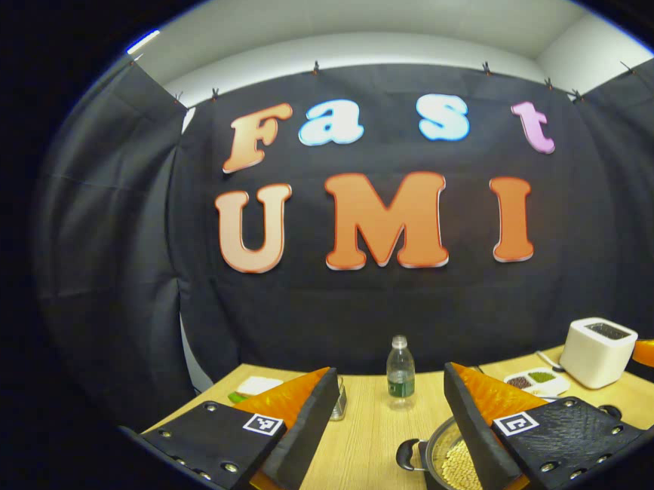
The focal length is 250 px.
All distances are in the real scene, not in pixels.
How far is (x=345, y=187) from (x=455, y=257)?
0.350 m

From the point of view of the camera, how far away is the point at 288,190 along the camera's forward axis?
64.4 centimetres

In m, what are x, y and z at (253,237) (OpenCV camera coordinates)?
(-0.219, -0.026, 0.681)

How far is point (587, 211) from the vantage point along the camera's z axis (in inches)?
15.24

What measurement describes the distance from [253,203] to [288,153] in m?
0.191

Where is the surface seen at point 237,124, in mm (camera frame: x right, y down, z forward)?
(-342, -469, 704)

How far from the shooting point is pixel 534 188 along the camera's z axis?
461 mm

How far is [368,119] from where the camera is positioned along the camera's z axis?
1.962ft

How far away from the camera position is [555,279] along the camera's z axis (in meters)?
0.451

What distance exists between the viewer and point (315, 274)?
2.075 feet

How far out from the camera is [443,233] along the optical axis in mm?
540

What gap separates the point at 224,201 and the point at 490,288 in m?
0.830

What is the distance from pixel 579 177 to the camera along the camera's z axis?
1.276ft

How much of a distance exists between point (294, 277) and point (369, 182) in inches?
13.86

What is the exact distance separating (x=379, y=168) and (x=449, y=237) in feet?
0.894

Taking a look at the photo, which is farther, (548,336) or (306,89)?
(306,89)

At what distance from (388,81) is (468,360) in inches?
40.24

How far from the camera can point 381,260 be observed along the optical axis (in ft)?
1.904

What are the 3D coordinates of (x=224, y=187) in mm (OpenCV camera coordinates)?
(-342, -205, 709)
